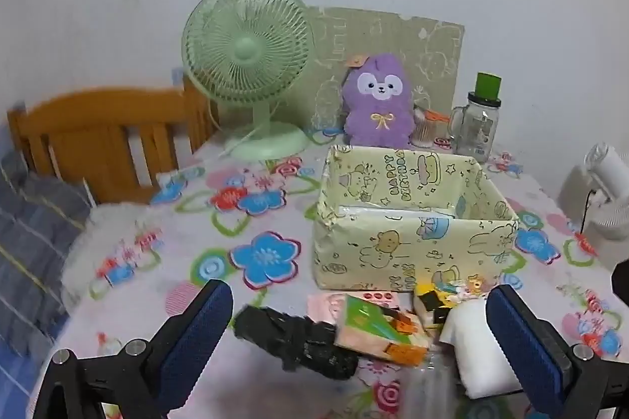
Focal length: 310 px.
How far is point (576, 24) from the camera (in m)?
0.569
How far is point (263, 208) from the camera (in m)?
0.423
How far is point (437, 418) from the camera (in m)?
0.195
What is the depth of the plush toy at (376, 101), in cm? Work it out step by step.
Real size ≈ 13.2 cm
Endpoints: (346, 104), (411, 99)
Apparent size = sqrt((411 - 346)^2 + (104 - 99)^2) = 65 px
Distance from the camera = focal length * real size / apparent size = 310 * 13.2 / 65 = 63.0 cm
